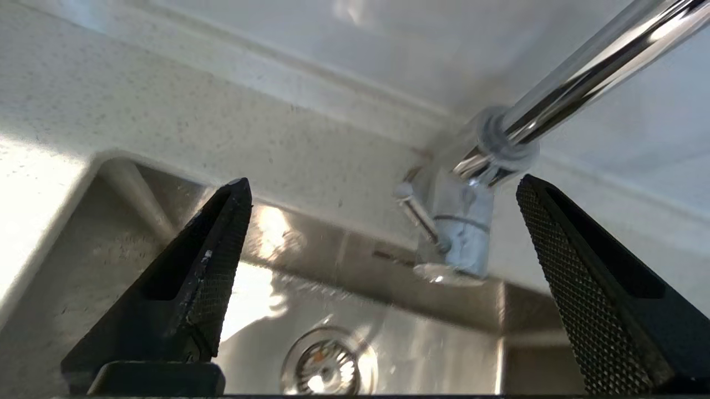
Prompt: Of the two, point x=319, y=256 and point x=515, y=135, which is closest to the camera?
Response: Point x=515, y=135.

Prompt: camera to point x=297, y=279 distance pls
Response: About 498 mm.

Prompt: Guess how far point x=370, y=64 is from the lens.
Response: About 275 mm.

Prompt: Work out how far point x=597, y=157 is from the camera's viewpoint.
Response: About 311 mm.

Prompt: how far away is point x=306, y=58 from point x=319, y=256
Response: About 214 mm.

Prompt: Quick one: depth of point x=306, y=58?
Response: About 284 mm.

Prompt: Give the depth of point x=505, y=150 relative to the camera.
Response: About 226 mm.

